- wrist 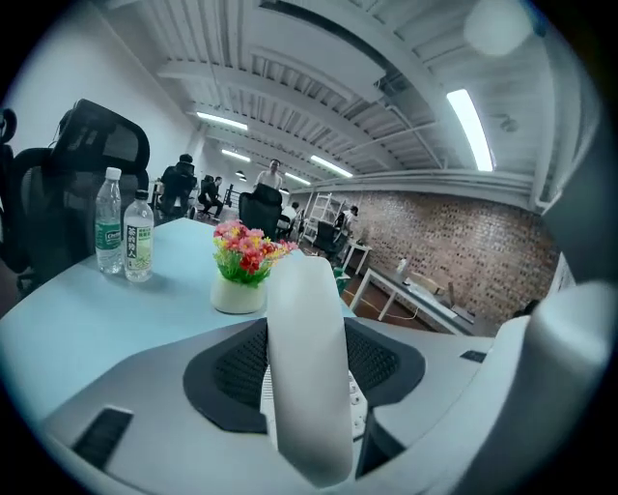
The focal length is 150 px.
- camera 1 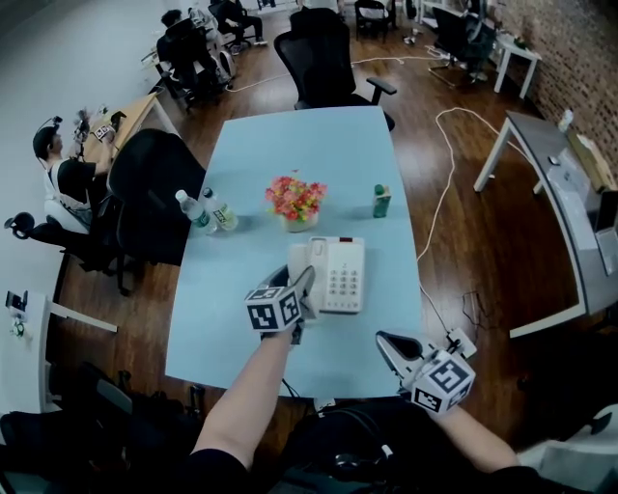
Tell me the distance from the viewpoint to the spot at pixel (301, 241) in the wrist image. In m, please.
5.1 metres
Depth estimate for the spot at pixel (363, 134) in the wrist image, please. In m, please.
2.4 metres
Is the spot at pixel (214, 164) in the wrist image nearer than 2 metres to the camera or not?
no
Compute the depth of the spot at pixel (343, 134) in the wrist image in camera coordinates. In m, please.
2.4 metres
